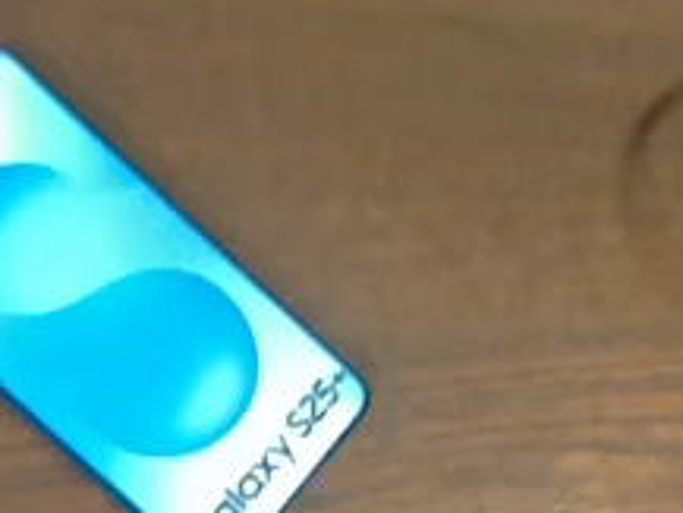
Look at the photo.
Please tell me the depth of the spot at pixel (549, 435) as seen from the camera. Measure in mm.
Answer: 339
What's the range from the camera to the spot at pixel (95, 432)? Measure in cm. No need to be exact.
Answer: 29
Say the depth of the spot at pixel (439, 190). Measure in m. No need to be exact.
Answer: 0.35
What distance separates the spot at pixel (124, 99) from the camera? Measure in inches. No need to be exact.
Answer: 13
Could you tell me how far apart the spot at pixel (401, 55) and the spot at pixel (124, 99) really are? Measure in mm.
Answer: 99
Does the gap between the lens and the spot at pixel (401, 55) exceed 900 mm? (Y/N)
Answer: N
